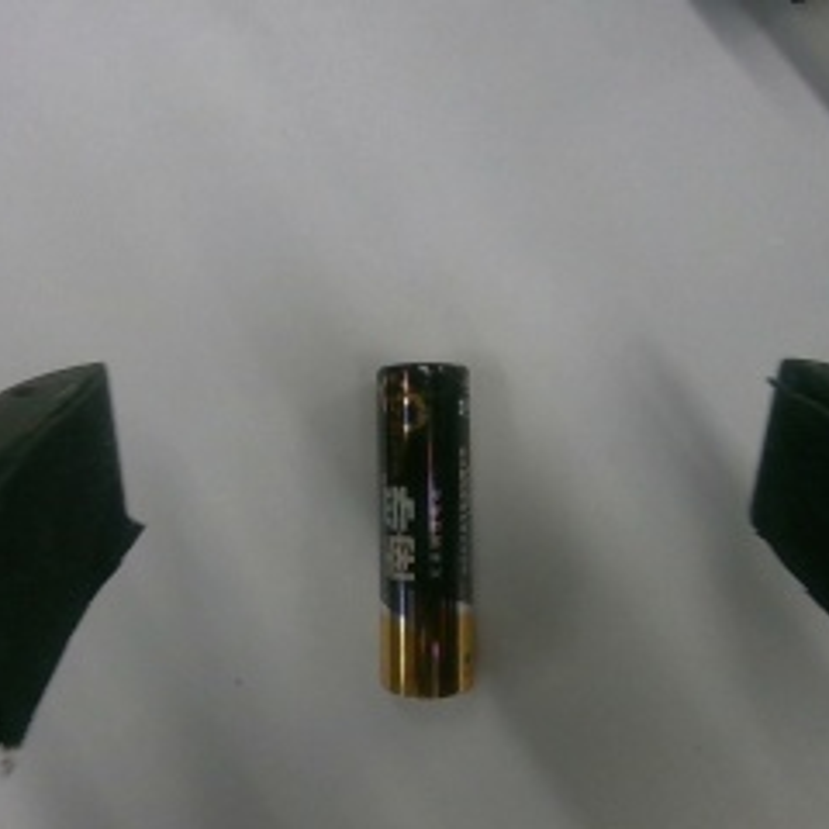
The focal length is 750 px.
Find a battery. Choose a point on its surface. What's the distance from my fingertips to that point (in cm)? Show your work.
Where the fingertips would meet: pixel (441, 457), depth ~ 11.2 cm
Battery: pixel (426, 585), depth ~ 10.9 cm
Ahead = object depth - fingertip depth = 10.9 - 11.2 = -0.3 cm
Right of the fingertips ~ -0.2 cm
Down from the fingertips ~ 1.8 cm
Total distance = sqrt(ahead**2 + right**2 + down**2) = sqrt((-0.3)**2 + (-0.2)**2 + 1.8**2) = 1.8 cm
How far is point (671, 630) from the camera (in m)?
0.115
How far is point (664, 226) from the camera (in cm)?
11.8
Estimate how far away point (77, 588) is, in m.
0.084
